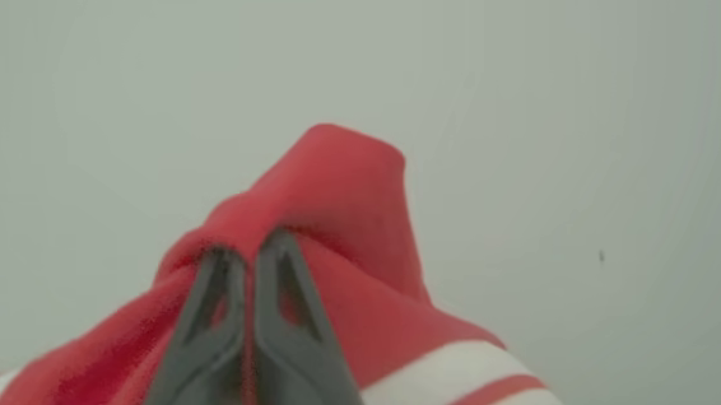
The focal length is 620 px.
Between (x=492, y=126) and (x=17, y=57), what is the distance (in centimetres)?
35.2

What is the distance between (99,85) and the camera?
438 mm

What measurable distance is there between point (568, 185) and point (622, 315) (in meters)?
0.106

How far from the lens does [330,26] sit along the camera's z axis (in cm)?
44.2

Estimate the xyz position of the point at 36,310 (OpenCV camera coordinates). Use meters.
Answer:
(-0.263, 0.088, 0.463)

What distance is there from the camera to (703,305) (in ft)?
1.599

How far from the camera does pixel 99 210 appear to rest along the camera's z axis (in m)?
0.453

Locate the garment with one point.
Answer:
[348,192]

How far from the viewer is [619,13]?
1.475 ft

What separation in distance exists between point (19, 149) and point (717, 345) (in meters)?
0.541

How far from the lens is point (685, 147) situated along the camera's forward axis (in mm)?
467

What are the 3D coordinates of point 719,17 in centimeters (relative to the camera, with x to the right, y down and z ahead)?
(23.1, -12.1, 45.3)

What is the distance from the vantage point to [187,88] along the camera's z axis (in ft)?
1.452

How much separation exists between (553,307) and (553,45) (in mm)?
186

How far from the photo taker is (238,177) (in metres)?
0.456
